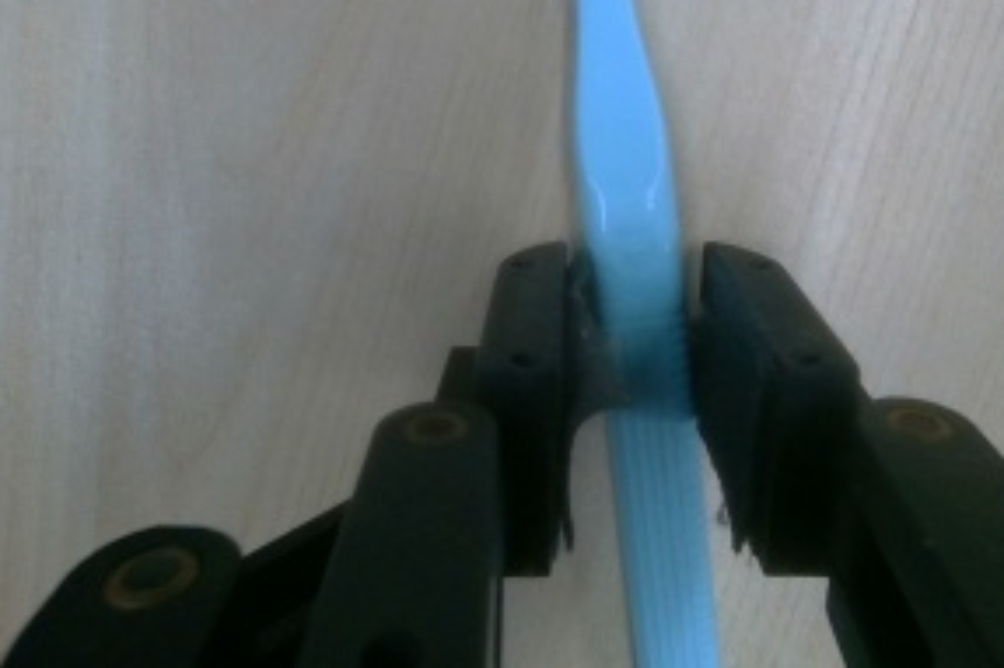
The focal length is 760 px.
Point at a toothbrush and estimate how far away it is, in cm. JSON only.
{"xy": [620, 166], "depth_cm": 11.0}
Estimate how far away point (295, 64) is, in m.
0.108
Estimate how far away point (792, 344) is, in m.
0.074
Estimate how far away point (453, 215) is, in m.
0.111
